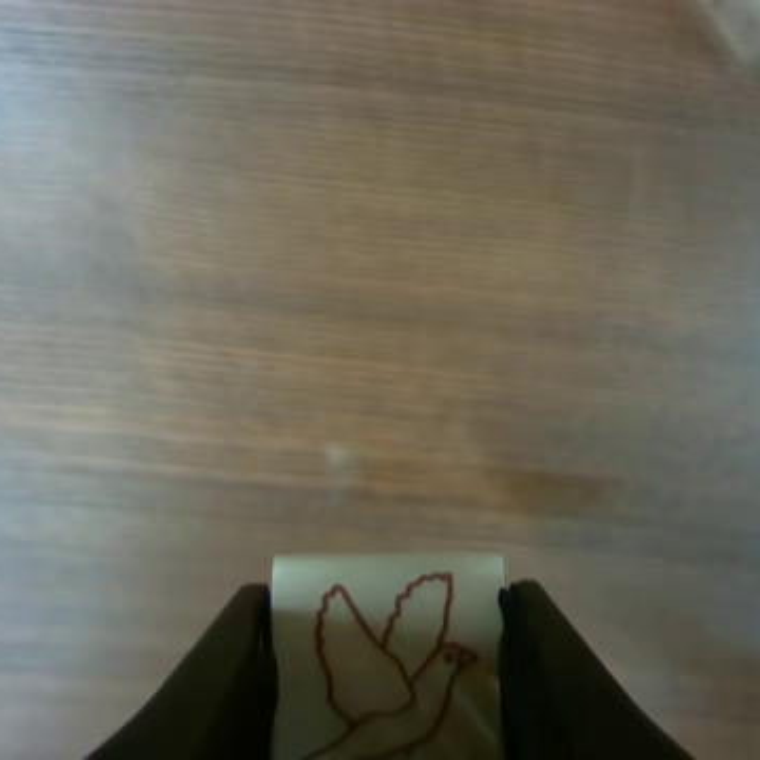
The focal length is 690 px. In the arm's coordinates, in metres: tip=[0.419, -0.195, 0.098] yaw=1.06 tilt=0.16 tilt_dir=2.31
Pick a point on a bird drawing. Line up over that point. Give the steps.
Bird drawing: pixel (395, 666)
Spot straight below the gripper: (389, 623)
Offset right in the picture ~ 0.000 m
Offset up in the picture ~ 0.002 m
Picture right, in the arm's axes = (cos(yaw), sin(yaw)) = (cos(1.06), sin(1.06)) = (0.489, 0.872)
Picture up, in the arm's axes = (-sin(yaw), cos(yaw)) = (-0.872, 0.489)
Move = offset right * picture right + offset up * picture up = 0.000 * (0.489, 0.872) + 0.002 * (-0.872, 0.489) = (-0.002, 0.001) m
Goal = tip + move = (0.419, -0.195) + (-0.002, 0.001) = (0.417, -0.194) m
Distance to move = sqrt((-0.002)**2 + 0.001**2) = 0.002 m
Lined up before moving (within 0.02 m)? 0.002 < 0.02, so yes
